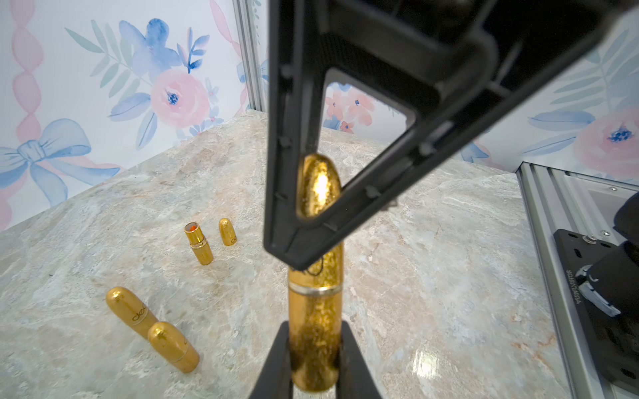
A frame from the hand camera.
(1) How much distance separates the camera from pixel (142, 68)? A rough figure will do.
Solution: 45 cm
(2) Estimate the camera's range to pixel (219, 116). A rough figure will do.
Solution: 63 cm
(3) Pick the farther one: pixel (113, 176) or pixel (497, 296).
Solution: pixel (113, 176)
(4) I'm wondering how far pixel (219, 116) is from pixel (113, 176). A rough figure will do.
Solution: 29 cm
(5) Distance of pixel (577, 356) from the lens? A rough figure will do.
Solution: 22 cm
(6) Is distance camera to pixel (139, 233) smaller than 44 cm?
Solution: yes
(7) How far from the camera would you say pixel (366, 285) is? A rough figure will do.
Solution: 28 cm
